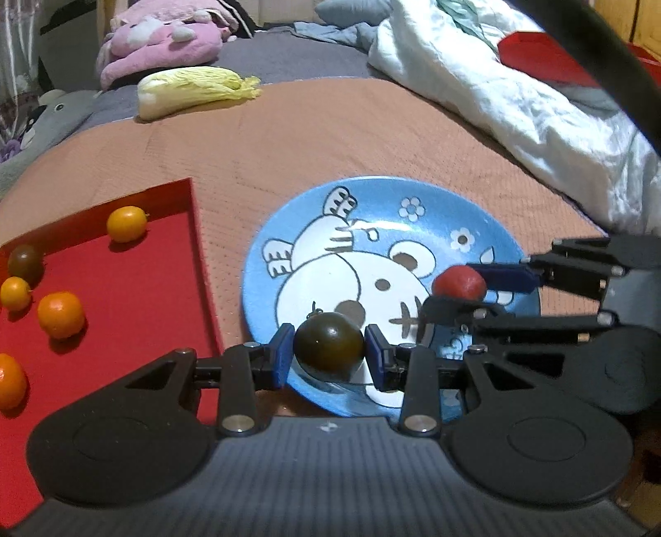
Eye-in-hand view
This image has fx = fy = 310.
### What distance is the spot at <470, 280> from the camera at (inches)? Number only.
6.7

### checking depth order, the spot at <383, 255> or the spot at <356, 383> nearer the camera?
spot at <356, 383>

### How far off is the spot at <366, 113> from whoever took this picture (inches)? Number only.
16.6

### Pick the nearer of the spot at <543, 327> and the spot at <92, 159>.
spot at <543, 327>

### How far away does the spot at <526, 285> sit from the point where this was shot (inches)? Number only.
6.1

